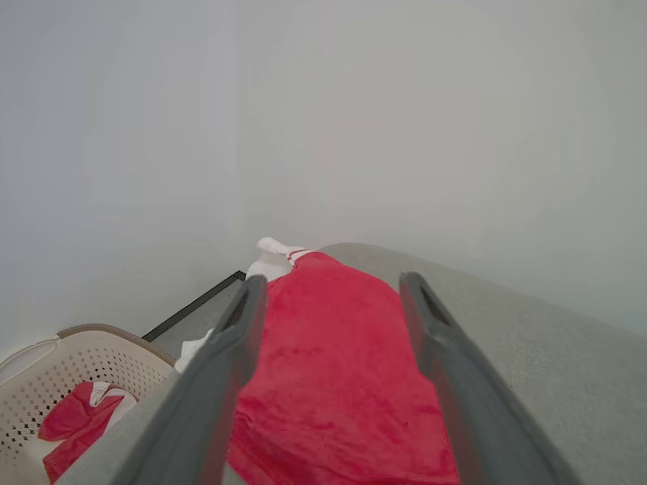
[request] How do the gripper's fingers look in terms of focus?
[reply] Blurry, out of focus
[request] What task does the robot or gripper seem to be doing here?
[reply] Handling or sorting laundry
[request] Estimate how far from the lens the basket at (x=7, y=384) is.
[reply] 49 centimeters
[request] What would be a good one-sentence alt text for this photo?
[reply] A gripper's two fingers reach toward a red and white garment on a grey surface, with a perforated basket to the left.
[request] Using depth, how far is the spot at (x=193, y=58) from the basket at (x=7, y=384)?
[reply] 60 centimeters
